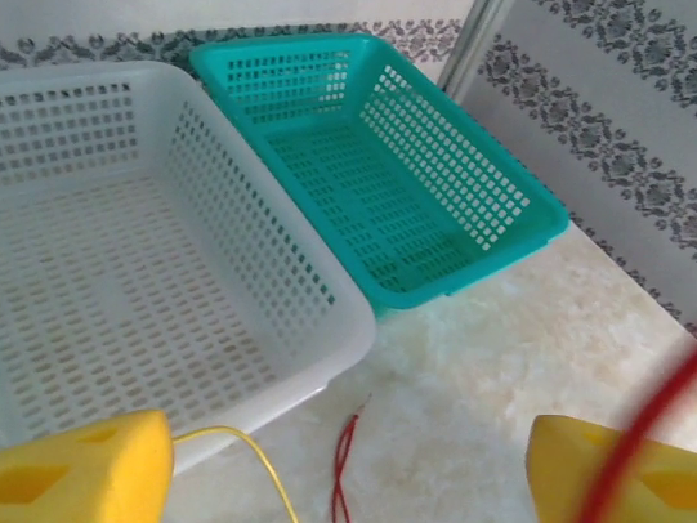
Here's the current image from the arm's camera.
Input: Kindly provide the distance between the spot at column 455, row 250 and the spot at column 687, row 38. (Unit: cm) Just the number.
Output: 36.6
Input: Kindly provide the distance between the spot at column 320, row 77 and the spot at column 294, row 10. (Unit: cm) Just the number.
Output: 8.2
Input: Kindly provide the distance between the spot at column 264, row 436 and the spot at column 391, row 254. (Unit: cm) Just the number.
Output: 23.6
